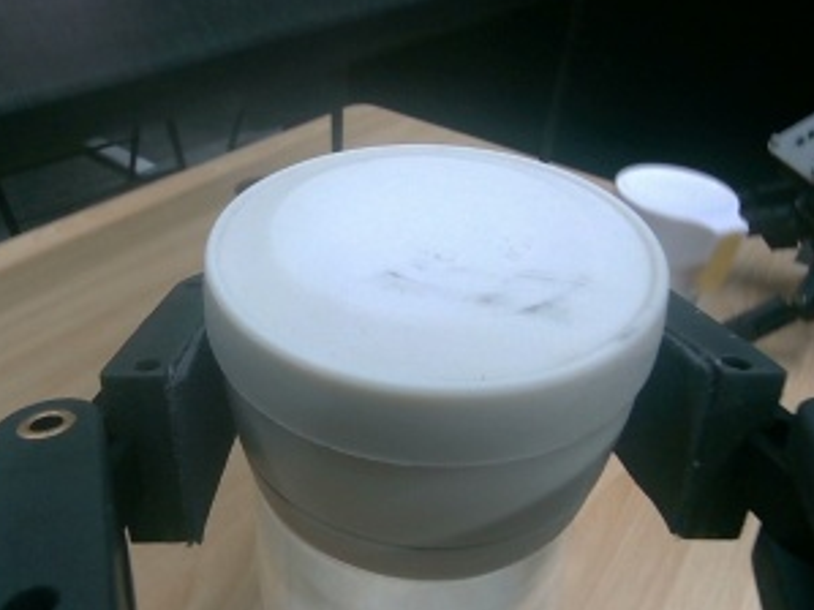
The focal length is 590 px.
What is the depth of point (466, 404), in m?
0.06
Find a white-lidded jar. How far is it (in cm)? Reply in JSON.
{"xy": [431, 388], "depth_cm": 6.2}
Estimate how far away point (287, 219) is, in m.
0.09
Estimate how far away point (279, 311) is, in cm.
7.1
